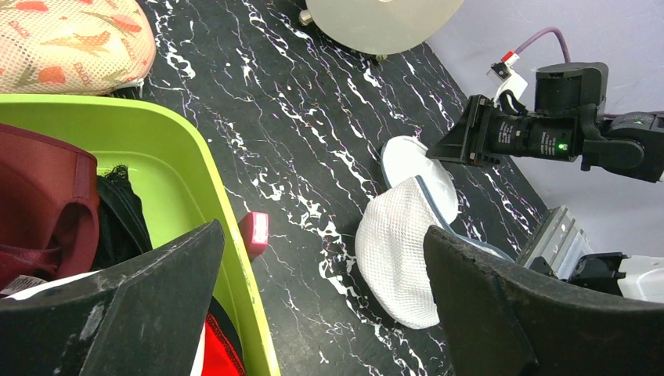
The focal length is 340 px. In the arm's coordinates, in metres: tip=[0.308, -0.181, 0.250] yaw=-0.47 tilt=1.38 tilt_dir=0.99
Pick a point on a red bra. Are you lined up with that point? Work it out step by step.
Red bra: at (49, 199)
Spot straight below the gripper: (206, 304)
Gap right in the picture ≈ -0.128 m
Gap up in the picture ≈ 0.039 m
Picture right, in the arm's axes = (cos(yaw), sin(yaw)) = (cos(-0.47), sin(-0.47)) = (0.892, -0.453)
Picture up, in the arm's axes = (-sin(yaw), cos(yaw)) = (0.453, 0.892)
Move = gap right × picture right + gap up × picture up = -0.128 × (0.892, -0.453) + 0.039 × (0.453, 0.892) = (-0.097, 0.093) m
New position = tip + move = (0.308, -0.181) + (-0.097, 0.093) = (0.211, -0.088) m
Length of the move = √((-0.097)² + 0.093²) = 0.134 m
Lined up (within 0.02 m)? 0.134 ≥ 0.02, so no
